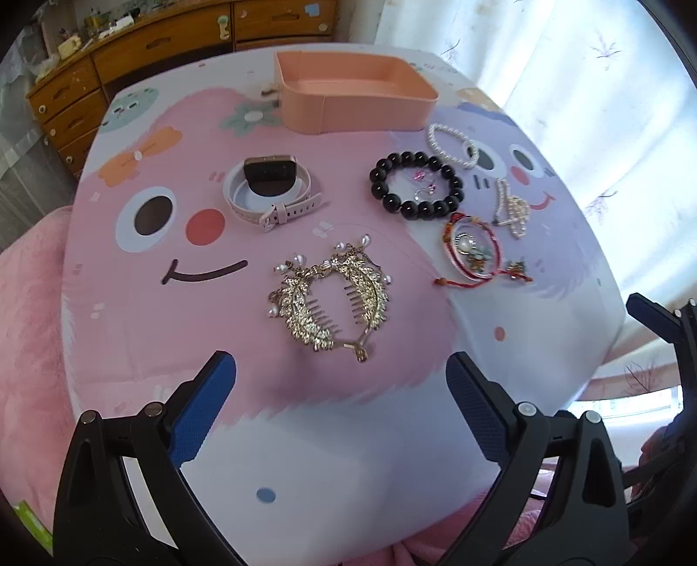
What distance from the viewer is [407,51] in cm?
41.0

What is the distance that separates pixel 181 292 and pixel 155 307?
24mm

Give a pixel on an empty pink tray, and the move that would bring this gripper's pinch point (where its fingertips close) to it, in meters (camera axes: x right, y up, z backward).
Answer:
[353,105], offset (0.012, 0.198, -0.093)

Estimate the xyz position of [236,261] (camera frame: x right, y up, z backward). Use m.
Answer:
(-0.077, 0.008, -0.186)

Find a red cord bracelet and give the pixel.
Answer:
(473, 253)

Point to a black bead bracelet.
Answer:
(416, 185)

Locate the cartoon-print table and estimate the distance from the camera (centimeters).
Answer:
[305, 436], 14.8 centimeters

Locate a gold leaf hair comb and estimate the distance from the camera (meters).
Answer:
(333, 301), 0.185 meters

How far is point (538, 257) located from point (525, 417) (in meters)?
0.241

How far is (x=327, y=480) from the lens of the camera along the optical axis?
0.449ft

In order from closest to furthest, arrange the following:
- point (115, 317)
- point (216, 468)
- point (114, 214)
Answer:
point (216, 468), point (115, 317), point (114, 214)

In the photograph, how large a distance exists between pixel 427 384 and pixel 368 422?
0.050 metres

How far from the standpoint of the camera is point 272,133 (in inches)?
9.54

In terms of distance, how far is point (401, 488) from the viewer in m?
0.139

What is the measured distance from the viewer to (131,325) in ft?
0.505

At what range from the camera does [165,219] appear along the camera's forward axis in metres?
0.190

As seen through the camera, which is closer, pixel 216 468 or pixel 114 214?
pixel 216 468

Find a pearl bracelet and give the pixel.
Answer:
[451, 144]

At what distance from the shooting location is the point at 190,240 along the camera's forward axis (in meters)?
0.187

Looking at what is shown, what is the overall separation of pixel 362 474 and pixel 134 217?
0.910ft

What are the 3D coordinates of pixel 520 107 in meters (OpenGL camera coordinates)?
(0.319, 0.295, -0.327)

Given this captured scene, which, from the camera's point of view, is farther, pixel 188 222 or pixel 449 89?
pixel 449 89

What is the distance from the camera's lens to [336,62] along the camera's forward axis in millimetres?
274
